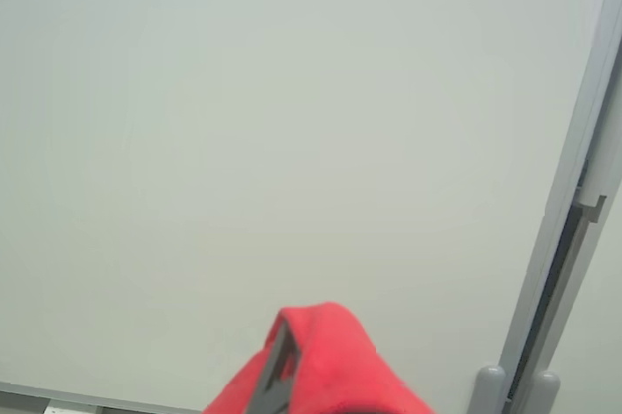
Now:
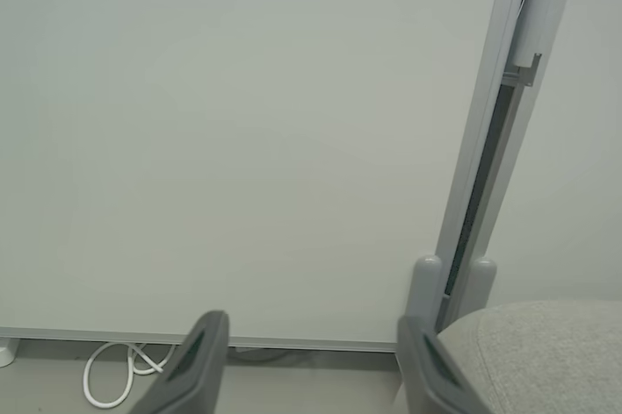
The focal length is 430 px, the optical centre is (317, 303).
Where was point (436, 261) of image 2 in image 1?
[499, 371]
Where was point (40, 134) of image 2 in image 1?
[156, 242]
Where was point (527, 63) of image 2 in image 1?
[592, 203]
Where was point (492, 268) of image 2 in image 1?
[555, 382]
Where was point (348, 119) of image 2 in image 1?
[422, 245]
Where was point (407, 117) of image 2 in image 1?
[476, 245]
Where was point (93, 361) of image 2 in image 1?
out of view
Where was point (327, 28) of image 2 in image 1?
[409, 172]
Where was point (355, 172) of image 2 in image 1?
[425, 288]
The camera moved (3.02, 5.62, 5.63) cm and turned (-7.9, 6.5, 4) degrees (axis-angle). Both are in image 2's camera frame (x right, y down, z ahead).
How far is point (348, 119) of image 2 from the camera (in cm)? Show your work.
In image 1: (422, 245)
Lens distortion: small
Corrected for the turn = (422, 245) rotated by (7.9, -6.5, -4) degrees = (367, 179)
Shift in y = 179 − 119 = 60 px
Pixels from centre = 179 − 303 = -124 px
Depth = (focal length × move down − pixels from centre × move ahead) / shift = (430 × 5.62 − (-124) × 5.63) / 60 = (2416.6 − (-698.12)) / 60 = 3114.72 / 60 = 51.9 cm
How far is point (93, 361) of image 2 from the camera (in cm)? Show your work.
In image 1: out of view, so can't triangulate
Depth by eye ≈ 73.1 cm
